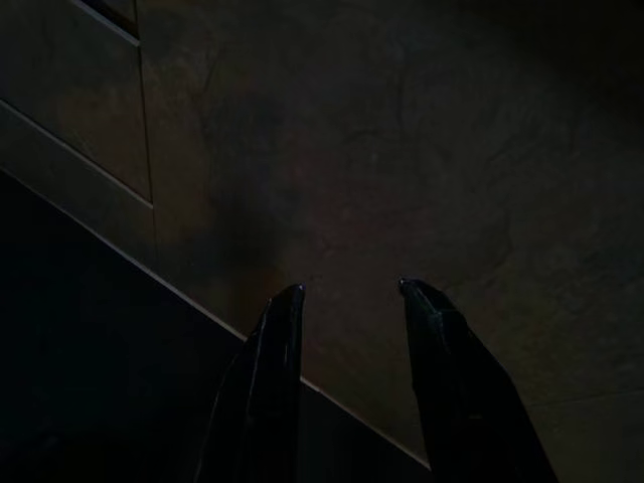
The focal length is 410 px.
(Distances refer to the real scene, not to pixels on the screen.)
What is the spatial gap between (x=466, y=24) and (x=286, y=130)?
0.123 m

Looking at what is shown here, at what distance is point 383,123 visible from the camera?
0.750 feet

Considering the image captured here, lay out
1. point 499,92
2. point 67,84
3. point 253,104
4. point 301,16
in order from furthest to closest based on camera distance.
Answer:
point 67,84 → point 253,104 → point 301,16 → point 499,92

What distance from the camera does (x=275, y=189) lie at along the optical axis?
29.6 cm

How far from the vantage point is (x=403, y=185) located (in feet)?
0.801

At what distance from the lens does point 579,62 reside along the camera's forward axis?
167 mm

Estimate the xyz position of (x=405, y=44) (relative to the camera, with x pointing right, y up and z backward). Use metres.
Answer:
(0.041, 0.094, -0.200)

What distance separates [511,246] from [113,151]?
1.088ft

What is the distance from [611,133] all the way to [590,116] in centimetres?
1.2

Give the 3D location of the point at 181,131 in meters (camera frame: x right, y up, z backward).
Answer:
(-0.107, 0.080, -0.309)

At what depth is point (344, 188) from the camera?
266 mm

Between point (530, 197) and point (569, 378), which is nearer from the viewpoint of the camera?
point (530, 197)

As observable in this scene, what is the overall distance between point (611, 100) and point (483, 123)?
2.03 inches

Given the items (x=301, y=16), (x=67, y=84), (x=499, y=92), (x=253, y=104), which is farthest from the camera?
(x=67, y=84)

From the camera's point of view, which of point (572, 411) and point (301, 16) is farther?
point (572, 411)

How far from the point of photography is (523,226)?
0.727 ft

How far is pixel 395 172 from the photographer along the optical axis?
24.2 centimetres

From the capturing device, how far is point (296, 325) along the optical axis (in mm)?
89

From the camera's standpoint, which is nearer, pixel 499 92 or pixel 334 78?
pixel 499 92

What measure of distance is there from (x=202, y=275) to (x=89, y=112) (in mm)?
176

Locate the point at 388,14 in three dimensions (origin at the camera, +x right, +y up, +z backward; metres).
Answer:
(0.032, 0.107, -0.196)

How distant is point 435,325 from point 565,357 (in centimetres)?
22.6

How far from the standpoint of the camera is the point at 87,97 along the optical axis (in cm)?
33.9
